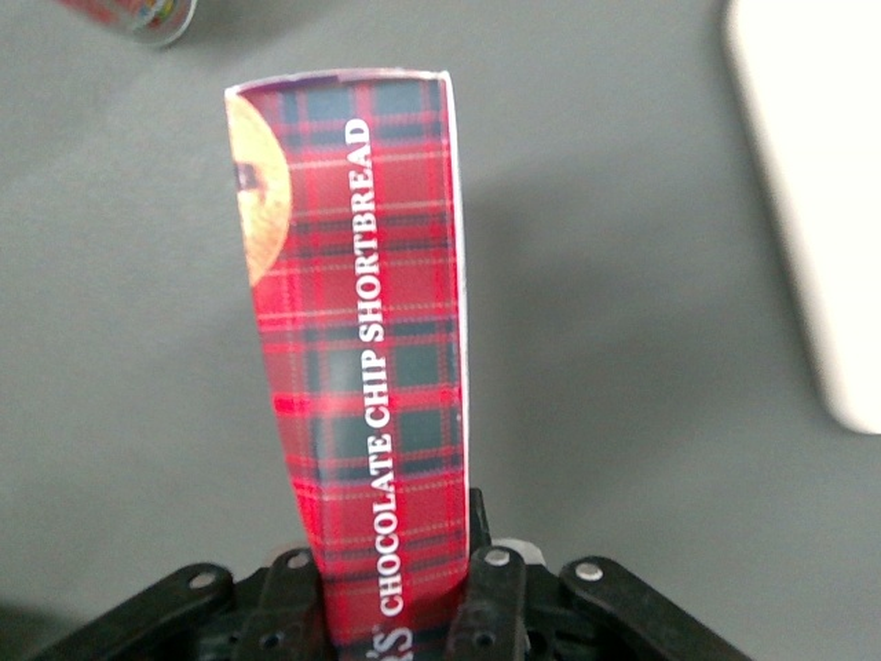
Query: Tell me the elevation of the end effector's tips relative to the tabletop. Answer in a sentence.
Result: I'd estimate 122 millimeters.
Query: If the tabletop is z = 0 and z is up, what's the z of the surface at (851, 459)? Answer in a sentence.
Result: It's 0 millimeters up.
